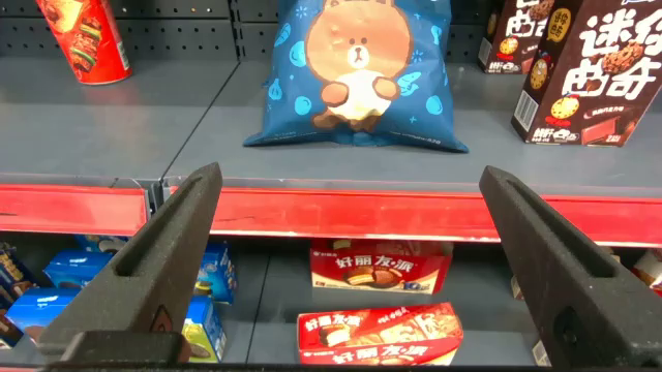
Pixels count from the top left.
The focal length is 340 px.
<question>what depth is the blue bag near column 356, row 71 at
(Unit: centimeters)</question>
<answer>About 28.2 cm.</answer>
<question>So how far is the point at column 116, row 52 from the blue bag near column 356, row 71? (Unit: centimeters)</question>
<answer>About 35.2 cm.</answer>
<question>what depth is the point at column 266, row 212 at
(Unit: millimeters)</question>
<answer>About 288 mm.</answer>
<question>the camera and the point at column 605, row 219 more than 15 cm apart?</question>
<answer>Yep.</answer>
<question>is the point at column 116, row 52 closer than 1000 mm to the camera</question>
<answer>Yep.</answer>
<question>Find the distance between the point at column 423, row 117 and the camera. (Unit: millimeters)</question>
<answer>About 289 mm.</answer>
